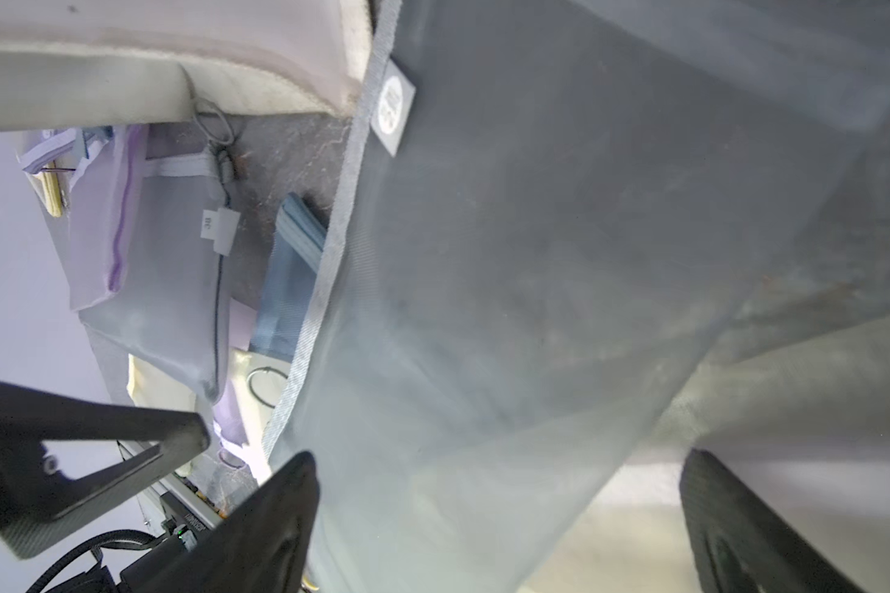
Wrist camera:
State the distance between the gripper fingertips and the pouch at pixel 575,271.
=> 5cm
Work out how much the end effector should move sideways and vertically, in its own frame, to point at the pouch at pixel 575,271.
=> right 2cm / up 3cm
